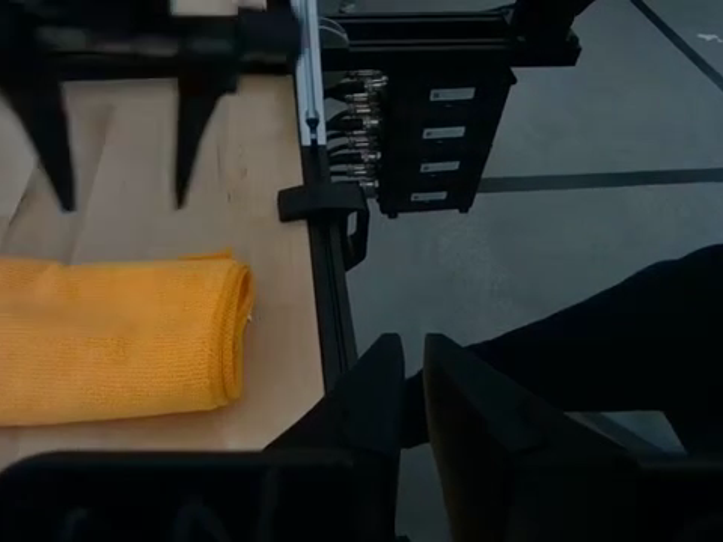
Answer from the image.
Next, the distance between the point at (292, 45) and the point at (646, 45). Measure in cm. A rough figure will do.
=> 249cm
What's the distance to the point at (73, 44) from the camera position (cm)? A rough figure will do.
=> 23cm
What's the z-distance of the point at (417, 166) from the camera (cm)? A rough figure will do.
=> 55cm
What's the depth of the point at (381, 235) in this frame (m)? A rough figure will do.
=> 1.38m
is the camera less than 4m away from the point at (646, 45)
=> yes
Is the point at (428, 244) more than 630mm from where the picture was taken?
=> yes
